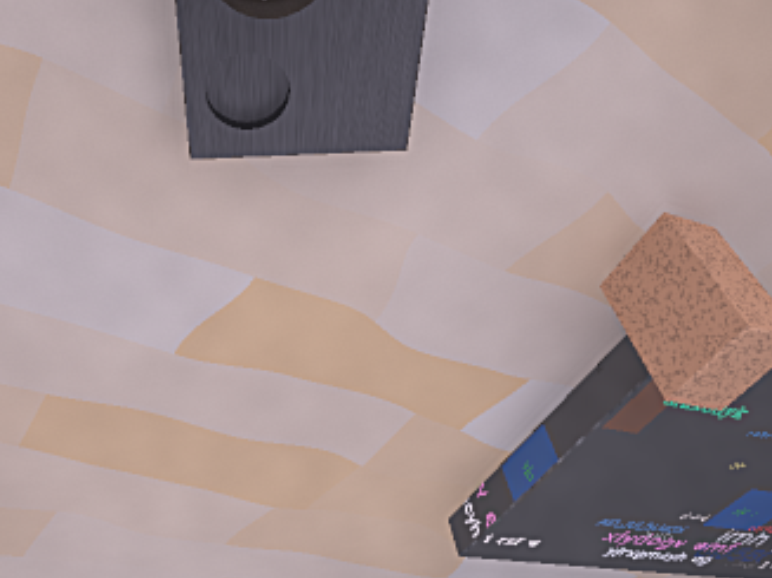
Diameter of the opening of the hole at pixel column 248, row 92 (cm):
2
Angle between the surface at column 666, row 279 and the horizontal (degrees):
90
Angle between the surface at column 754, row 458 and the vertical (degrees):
90
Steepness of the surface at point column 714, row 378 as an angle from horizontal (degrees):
1
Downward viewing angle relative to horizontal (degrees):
44
